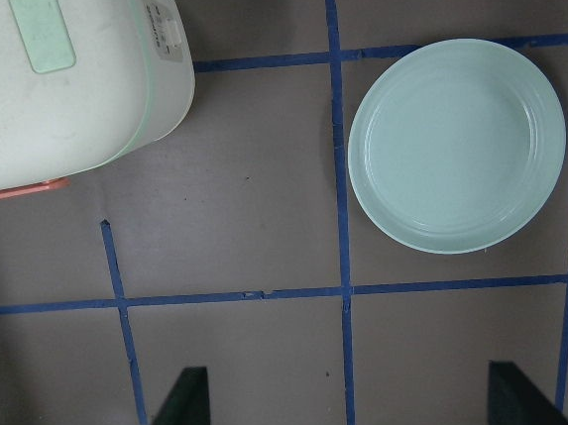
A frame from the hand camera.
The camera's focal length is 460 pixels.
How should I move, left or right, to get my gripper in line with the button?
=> left
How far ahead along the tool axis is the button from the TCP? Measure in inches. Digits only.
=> 3.9
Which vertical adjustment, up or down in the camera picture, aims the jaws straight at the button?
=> up
